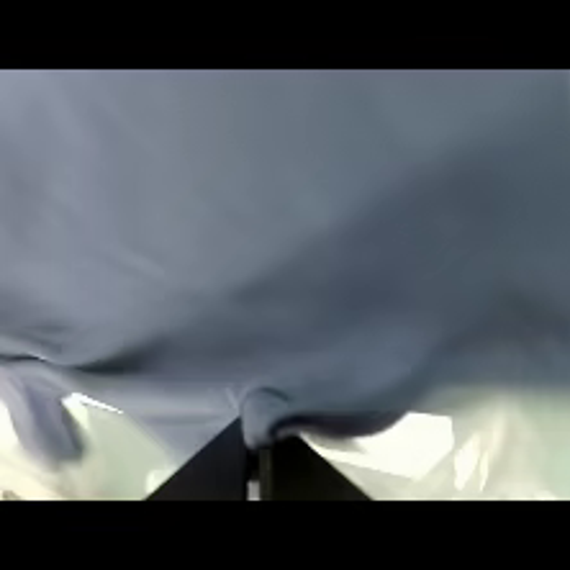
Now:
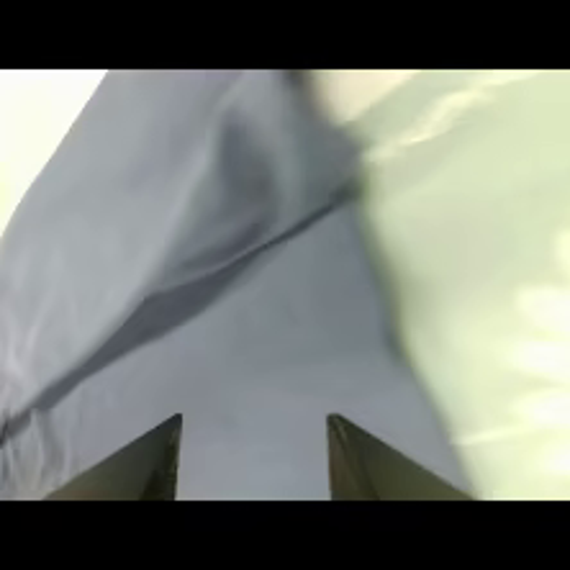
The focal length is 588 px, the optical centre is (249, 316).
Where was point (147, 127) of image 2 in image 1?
out of view
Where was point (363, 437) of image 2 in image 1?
on the gripper
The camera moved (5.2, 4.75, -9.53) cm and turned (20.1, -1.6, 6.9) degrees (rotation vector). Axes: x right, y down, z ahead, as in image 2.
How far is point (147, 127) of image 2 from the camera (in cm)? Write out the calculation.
Match in image 1: out of view, so can't triangulate
Estimated depth ≈ 32.1 cm
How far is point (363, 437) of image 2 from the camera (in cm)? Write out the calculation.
Match in image 1: it moves with the camera, so can't triangulate
Estimated depth ≈ 17.3 cm
